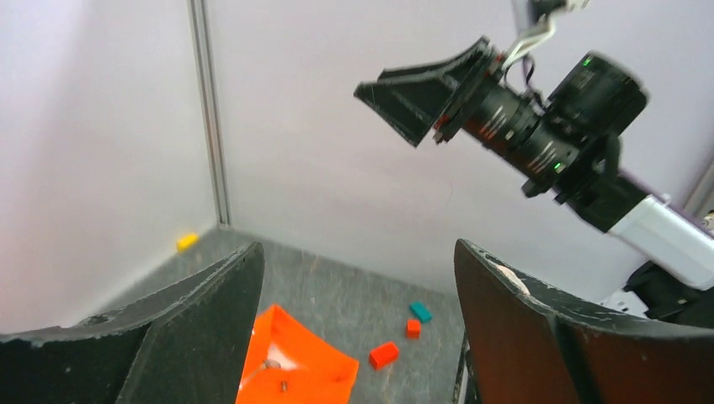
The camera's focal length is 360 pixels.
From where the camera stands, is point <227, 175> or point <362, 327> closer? point <362, 327>
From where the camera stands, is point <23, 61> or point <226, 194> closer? point <23, 61>
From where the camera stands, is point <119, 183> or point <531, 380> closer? point <531, 380>
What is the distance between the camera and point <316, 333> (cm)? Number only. 73
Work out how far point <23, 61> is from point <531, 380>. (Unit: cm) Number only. 77
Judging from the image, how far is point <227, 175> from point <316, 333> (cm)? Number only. 51
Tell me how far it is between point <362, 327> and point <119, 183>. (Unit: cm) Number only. 58
